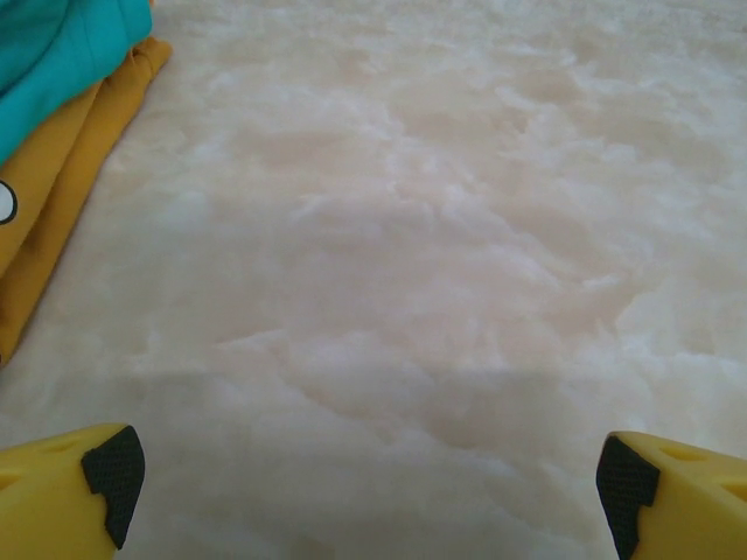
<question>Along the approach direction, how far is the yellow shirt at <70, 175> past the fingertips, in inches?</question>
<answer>4.0 in.</answer>
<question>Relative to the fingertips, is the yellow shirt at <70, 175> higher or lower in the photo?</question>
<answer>Higher.</answer>
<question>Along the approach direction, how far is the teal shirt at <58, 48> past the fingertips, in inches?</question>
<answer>4.4 in.</answer>
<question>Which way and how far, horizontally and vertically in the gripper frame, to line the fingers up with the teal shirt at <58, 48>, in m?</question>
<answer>Left: 0.110 m, up: 0.076 m.</answer>
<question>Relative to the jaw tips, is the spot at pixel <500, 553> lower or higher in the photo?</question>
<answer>Lower.</answer>
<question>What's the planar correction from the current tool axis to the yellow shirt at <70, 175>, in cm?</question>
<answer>Left: 11.2 cm, up: 3.4 cm.</answer>
